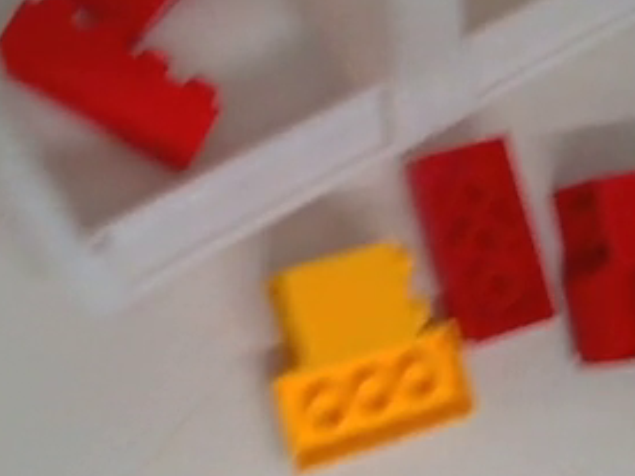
Q1. Splitting the photo down the middle, which half would be safe to throw away if the legos is needed, right or left?
A1. left

Q2. Of the left or right border of the picture, which does the legos sit nearer to?
A2. right

